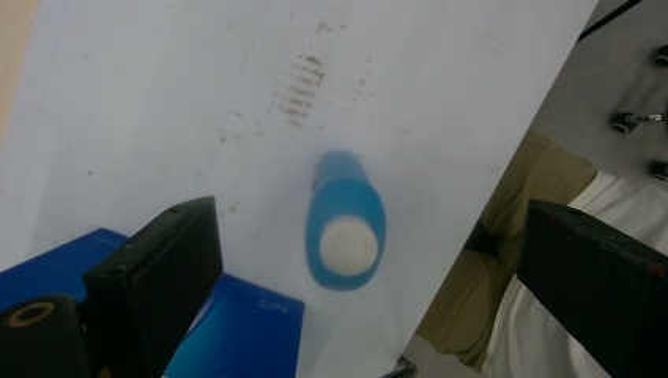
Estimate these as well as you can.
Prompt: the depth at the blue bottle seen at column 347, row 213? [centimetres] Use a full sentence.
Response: In this image, the depth of the blue bottle seen at column 347, row 213 is roughly 19.9 centimetres.

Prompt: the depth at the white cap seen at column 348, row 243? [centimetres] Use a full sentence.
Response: In this image, the depth of the white cap seen at column 348, row 243 is roughly 18.2 centimetres.

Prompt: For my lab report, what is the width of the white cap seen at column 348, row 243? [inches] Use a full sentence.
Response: For the white cap seen at column 348, row 243, the width is 1.2 inches.

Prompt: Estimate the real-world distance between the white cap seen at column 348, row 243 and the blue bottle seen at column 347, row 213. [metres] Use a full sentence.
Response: A string stretched from the white cap seen at column 348, row 243 to the blue bottle seen at column 347, row 213 would measure 0.022 metres.

